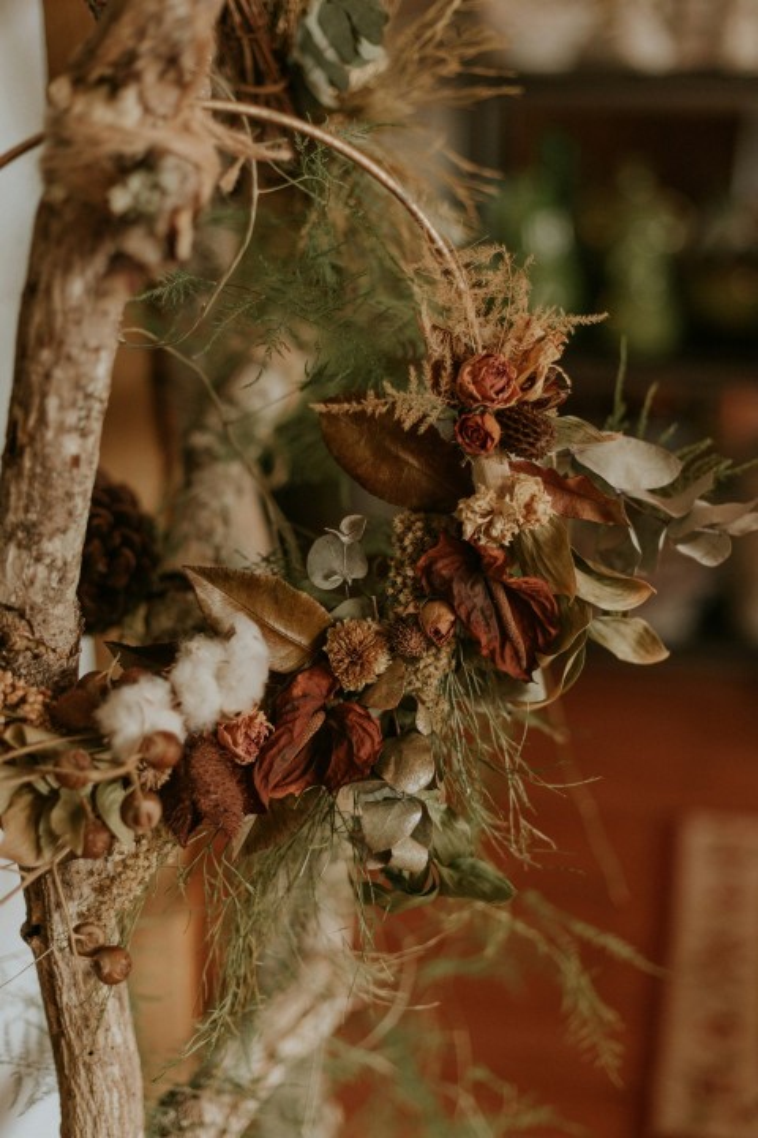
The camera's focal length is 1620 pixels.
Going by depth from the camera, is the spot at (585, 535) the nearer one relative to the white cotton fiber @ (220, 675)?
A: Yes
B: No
B
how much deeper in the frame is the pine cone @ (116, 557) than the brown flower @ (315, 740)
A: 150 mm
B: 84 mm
A
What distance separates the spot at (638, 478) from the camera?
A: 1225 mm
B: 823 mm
B
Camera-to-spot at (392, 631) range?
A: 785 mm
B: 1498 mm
A
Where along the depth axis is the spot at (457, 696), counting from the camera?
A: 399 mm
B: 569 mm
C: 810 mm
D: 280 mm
C
